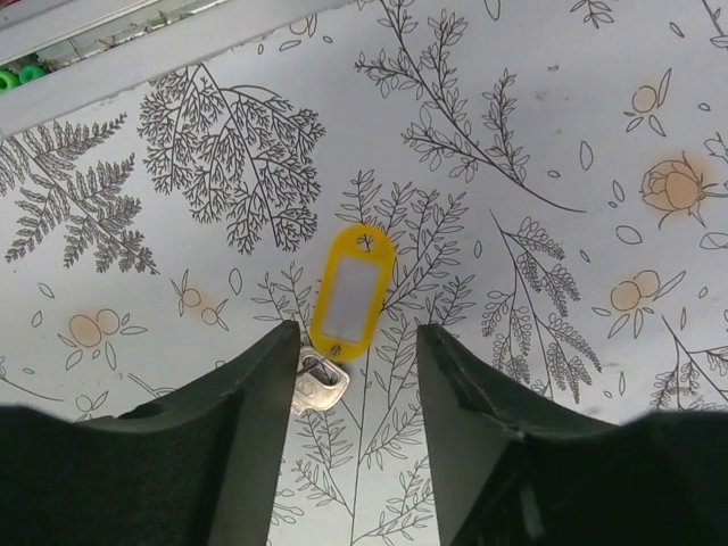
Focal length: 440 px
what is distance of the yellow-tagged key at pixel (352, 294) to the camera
Approximately 15.4cm.
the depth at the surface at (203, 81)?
Approximately 13.9cm.
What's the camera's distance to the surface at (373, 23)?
Approximately 13.4cm.
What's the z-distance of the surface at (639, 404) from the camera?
Approximately 16.1cm.
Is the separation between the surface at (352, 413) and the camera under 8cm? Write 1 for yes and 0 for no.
0
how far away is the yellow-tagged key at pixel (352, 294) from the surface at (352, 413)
Approximately 4.7cm.
